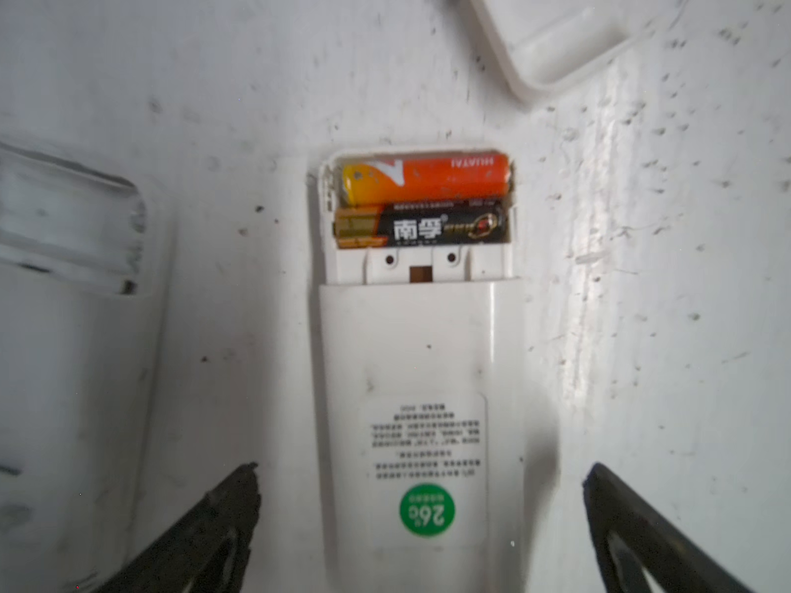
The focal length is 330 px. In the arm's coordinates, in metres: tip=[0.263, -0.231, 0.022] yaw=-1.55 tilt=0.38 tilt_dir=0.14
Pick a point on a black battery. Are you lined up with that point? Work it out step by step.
Black battery: pixel (423, 229)
Going straight down, the gripper lands at: (416, 481)
Error right in the picture ≈ 0.002 m
Error up in the picture ≈ 0.066 m
Picture right, in the arm's axes = (cos(yaw), sin(yaw)) = (cos(-1.55), sin(-1.55)) = (0.021, -1.000)
Picture up, in the arm's axes = (-sin(yaw), cos(yaw)) = (1.000, 0.021)
Move = error right × picture right + error up × picture up = 0.002 × (0.021, -1.000) + 0.066 × (1.000, 0.021) = (0.066, -0.001) m
Target = tip + move = (0.263, -0.231) + (0.066, -0.001) = (0.329, -0.232) m
Length of the move = √(0.066² + (-0.001)²) = 0.066 m
Lined up (within 0.02 m)? 0.066 ≥ 0.02, so no
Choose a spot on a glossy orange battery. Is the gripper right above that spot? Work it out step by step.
Glossy orange battery: pixel (423, 178)
Going straight down, the gripper lands at: (416, 481)
Error right in the picture ≈ 0.003 m
Error up in the picture ≈ 0.078 m
Picture right, in the arm's axes = (cos(yaw), sin(yaw)) = (cos(-1.55), sin(-1.55)) = (0.021, -1.000)
Picture up, in the arm's axes = (-sin(yaw), cos(yaw)) = (1.000, 0.021)
Move = error right × picture right + error up × picture up = 0.003 × (0.021, -1.000) + 0.078 × (1.000, 0.021) = (0.078, -0.001) m
Target = tip + move = (0.263, -0.231) + (0.078, -0.001) = (0.341, -0.232) m
Length of the move = √(0.078² + (-0.001)²) = 0.078 m
Lined up (within 0.02 m)? 0.078 ≥ 0.02, so no
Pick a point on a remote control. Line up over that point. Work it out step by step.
Remote control: pixel (416, 401)
Going straight down, the gripper lands at: (416, 481)
Error right in the picture ≈ 0.000 m
Error up in the picture ≈ 0.024 m
Picture right, in the arm's axes = (cos(yaw), sin(yaw)) = (cos(-1.55), sin(-1.55)) = (0.021, -1.000)
Picture up, in the arm's axes = (-sin(yaw), cos(yaw)) = (1.000, 0.021)
Move = error right × picture right + error up × picture up = 0.000 × (0.021, -1.000) + 0.024 × (1.000, 0.021) = (0.024, 0.001) m
Target = tip + move = (0.263, -0.231) + (0.024, 0.001) = (0.287, -0.230) m
Length of the move = √(0.024² + 0.001²) = 0.024 m
Lined up before moving (within 0.02 m)? 0.024 ≥ 0.02, so no
